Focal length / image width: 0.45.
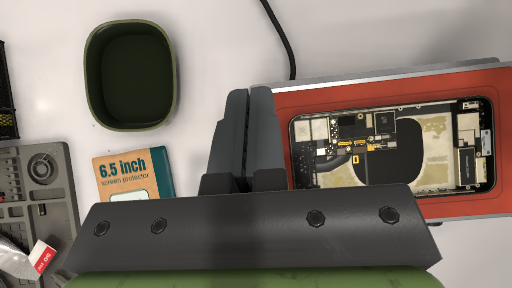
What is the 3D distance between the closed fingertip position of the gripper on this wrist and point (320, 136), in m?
0.066

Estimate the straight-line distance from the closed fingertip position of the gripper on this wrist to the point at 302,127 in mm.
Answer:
57

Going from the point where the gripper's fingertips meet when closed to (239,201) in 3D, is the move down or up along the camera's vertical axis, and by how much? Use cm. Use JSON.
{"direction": "down", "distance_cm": 3.2}

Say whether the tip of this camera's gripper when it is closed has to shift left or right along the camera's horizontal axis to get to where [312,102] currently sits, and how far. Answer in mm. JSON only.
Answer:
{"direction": "right", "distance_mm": 43}

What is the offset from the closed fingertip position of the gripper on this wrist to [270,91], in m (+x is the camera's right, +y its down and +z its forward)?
(0.007, -0.009, -0.018)

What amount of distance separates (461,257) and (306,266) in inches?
12.04

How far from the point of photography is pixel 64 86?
26.8 centimetres

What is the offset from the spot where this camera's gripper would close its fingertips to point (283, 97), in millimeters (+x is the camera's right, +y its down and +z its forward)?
(21, -20, 50)

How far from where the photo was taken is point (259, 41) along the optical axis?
0.832ft

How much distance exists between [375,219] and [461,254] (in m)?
0.295

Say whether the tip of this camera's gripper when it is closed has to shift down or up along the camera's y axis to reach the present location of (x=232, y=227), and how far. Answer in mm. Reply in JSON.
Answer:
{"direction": "down", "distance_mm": 38}

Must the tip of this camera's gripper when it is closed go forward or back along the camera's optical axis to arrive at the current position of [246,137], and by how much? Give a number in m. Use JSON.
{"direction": "back", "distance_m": 0.034}

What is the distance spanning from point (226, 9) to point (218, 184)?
235 millimetres

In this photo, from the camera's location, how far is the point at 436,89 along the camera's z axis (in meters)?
0.174

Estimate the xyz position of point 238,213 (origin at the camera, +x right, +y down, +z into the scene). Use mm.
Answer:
(-5, 19, 65)

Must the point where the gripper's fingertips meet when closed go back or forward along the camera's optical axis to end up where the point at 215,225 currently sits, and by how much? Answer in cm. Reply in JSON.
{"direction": "back", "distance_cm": 6.6}

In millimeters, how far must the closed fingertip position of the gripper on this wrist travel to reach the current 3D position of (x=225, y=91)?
139

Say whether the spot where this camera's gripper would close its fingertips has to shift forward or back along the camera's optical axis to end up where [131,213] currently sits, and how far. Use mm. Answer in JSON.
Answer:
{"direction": "back", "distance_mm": 59}

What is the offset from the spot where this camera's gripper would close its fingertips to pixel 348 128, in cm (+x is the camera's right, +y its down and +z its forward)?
(6.8, 0.4, 4.4)

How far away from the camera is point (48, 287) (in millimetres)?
283
